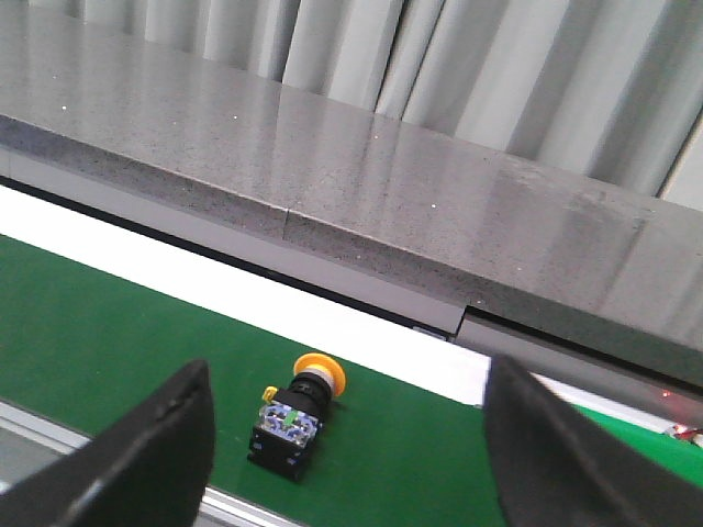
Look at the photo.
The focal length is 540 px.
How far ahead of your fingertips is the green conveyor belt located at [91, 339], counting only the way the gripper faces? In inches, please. 9.5 inches
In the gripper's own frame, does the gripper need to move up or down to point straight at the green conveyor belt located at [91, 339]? down
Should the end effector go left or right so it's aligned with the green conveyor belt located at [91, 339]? left
